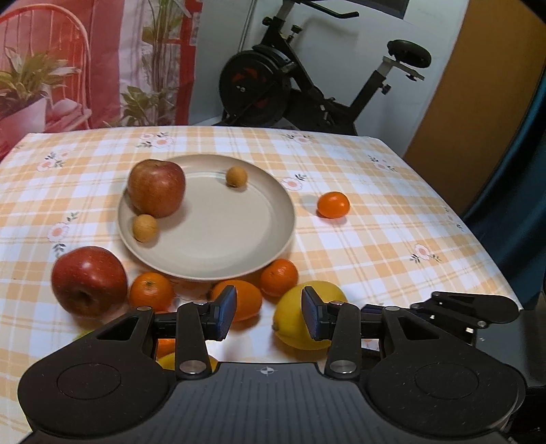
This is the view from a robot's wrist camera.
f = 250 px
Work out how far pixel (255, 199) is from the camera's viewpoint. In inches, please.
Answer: Roughly 12.5 inches.
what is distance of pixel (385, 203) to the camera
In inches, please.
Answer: Roughly 15.3 inches.
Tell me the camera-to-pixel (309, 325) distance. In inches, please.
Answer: Roughly 4.6 inches.
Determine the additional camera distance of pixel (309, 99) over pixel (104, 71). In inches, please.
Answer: Roughly 23.9 inches.
